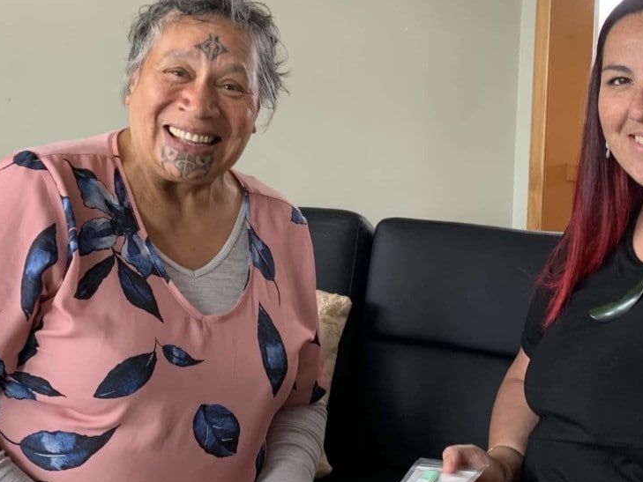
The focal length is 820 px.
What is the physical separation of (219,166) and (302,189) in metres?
1.06

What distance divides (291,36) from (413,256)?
778 mm

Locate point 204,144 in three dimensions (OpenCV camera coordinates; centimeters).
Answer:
(-17, -14, 123)

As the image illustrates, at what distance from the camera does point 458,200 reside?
2393 mm

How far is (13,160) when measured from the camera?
1.13m

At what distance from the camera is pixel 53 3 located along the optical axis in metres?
2.18

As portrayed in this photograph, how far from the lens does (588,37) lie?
2.30 metres

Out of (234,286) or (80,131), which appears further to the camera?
(80,131)

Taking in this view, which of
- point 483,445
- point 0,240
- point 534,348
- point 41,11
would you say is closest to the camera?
point 0,240

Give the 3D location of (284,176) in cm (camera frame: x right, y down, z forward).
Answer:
(-10, -18, 231)

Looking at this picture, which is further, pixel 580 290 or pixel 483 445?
pixel 483 445

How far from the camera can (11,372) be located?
109 cm

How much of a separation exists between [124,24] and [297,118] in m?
0.51

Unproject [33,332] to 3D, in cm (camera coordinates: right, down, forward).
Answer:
(-38, 12, 110)

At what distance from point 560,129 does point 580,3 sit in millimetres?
362

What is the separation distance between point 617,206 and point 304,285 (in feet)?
1.71

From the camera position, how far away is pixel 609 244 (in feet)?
4.01

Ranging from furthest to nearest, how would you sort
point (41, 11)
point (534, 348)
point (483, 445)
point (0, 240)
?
point (41, 11), point (483, 445), point (534, 348), point (0, 240)

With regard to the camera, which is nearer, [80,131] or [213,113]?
[213,113]

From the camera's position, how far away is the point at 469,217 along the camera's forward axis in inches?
94.7

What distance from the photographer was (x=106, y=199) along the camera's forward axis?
1.18m

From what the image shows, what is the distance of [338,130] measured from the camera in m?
2.32

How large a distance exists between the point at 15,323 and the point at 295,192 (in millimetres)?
1323
